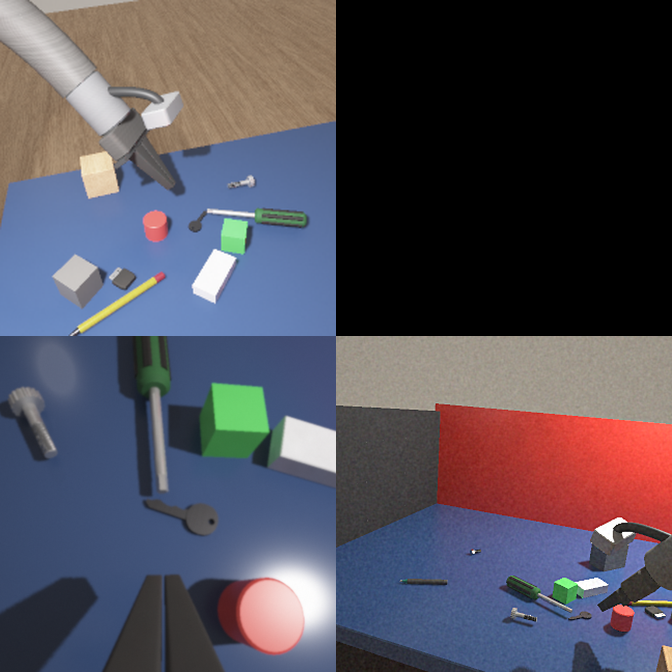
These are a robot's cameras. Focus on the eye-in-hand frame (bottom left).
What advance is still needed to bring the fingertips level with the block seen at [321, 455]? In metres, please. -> approximately 0.084 m
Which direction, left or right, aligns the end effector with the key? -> right
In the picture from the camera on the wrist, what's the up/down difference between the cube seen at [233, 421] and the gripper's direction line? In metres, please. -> up 0.058 m
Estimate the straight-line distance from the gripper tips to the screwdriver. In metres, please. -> approximately 0.131 m
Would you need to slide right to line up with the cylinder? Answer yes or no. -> yes
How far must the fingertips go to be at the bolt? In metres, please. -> approximately 0.136 m
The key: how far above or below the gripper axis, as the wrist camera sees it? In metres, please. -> up 0.003 m
